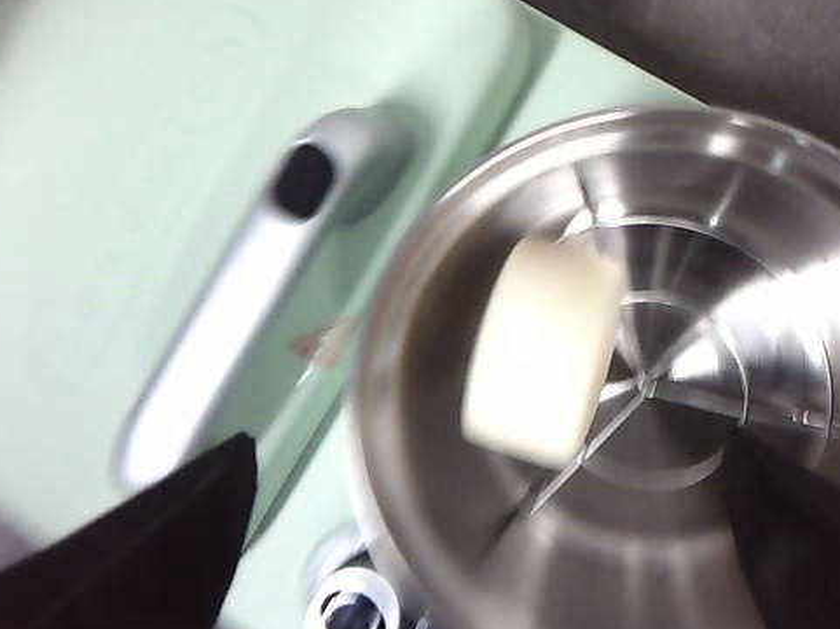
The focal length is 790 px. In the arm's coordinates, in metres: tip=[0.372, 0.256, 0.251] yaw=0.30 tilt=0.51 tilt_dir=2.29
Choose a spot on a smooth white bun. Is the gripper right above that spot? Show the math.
Smooth white bun: at (542, 348)
Spot straight below the gripper: (561, 410)
Gap right in the picture: about -0.004 m
Gap up in the picture: about 0.016 m
Picture right, in the arm's axes = (cos(yaw), sin(yaw)) = (cos(0.30), sin(0.30)) = (0.955, 0.296)
Picture up, in the arm's axes = (-sin(yaw), cos(yaw)) = (-0.296, 0.955)
Move = gap right * picture right + gap up * picture up = -0.004 * (0.955, 0.296) + 0.016 * (-0.296, 0.955) = (-0.009, 0.014) m
Target = tip + move = (0.372, 0.256) + (-0.009, 0.014) = (0.363, 0.270) m
Length of the move = sqrt((-0.009)^2 + 0.014^2) = 0.017 m
Lined up (within 0.02 m)? 0.017 < 0.02, so yes
